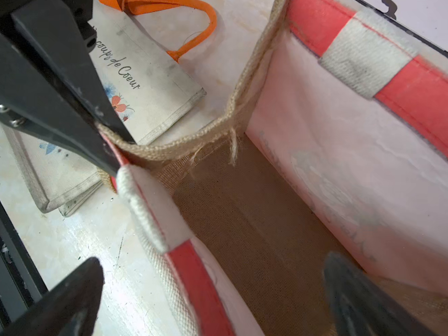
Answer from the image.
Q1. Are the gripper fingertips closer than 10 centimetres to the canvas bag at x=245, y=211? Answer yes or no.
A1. No.

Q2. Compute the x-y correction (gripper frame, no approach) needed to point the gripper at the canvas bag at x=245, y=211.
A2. Right: 4.3 centimetres, then down: 14.1 centimetres.

